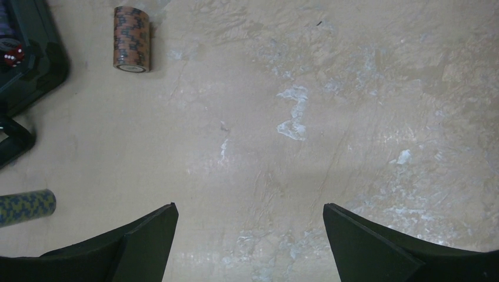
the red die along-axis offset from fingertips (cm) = 24
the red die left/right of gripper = left
